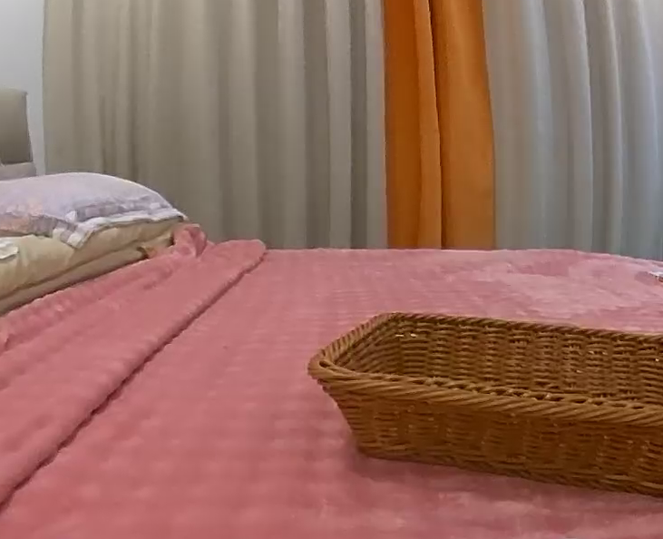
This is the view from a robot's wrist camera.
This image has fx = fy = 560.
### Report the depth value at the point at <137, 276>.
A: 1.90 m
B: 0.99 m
B

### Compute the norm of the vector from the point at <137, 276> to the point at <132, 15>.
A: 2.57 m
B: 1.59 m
B

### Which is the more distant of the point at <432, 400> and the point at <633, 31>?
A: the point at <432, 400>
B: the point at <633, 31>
B

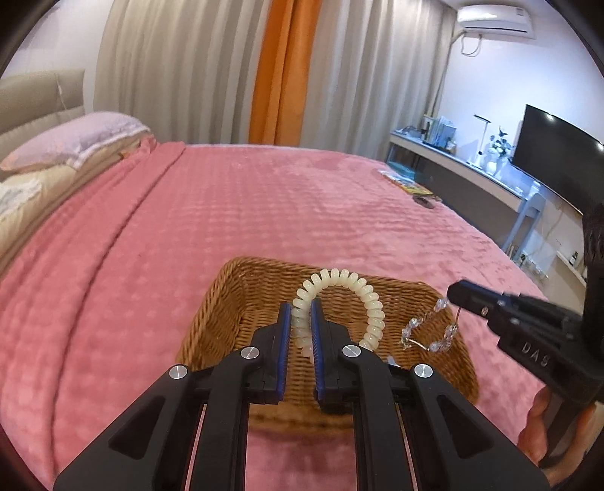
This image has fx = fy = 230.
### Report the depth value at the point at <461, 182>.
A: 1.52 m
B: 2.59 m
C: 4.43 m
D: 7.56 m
A

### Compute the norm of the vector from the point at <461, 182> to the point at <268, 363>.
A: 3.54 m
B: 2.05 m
B

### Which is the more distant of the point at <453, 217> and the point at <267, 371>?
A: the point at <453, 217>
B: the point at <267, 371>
A

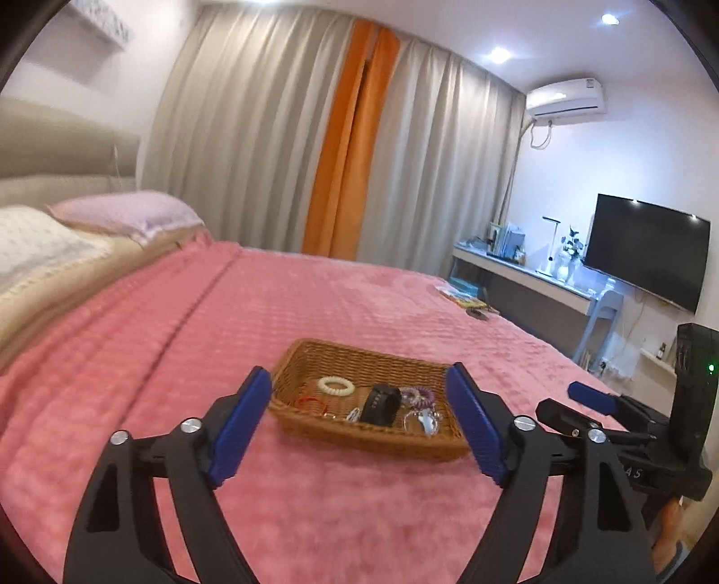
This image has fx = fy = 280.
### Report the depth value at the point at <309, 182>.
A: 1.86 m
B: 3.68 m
A

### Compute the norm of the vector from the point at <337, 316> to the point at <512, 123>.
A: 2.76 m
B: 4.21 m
A

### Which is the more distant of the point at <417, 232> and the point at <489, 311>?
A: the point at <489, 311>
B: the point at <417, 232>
B

